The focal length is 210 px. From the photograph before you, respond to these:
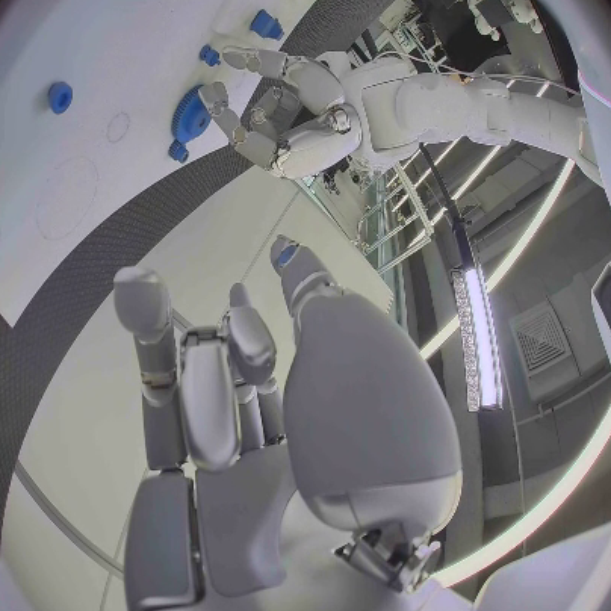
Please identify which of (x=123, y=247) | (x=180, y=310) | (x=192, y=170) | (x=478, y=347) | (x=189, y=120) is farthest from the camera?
(x=180, y=310)

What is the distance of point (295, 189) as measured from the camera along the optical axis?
1262 mm

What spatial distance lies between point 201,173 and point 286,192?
99.4 centimetres

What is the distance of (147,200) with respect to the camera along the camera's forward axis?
21.2 cm

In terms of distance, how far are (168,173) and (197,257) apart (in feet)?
2.793

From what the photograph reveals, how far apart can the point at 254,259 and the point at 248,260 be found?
36mm

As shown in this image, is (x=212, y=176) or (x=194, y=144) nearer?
(x=194, y=144)

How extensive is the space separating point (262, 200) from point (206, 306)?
595 mm

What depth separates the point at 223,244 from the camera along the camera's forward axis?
3.442 feet

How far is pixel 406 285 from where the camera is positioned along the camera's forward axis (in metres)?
3.068

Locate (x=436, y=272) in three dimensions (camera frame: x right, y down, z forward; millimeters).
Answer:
(1993, -419, 2743)

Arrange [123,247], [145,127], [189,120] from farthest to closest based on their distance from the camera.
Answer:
[123,247], [189,120], [145,127]

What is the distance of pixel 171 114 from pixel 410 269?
3602 mm

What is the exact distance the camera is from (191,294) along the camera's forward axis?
0.965m

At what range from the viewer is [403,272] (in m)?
3.153

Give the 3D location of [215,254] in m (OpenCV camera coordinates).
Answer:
(-0.484, -0.223, 1.028)

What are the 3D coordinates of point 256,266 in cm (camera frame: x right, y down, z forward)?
(-28.2, -17.9, 114.8)

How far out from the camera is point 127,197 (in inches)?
6.63

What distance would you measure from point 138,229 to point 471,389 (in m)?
0.853

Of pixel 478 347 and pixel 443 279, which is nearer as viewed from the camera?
pixel 478 347

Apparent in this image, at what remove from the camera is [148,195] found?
21.1cm

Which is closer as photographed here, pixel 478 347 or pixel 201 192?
pixel 201 192

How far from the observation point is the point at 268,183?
117.5 cm
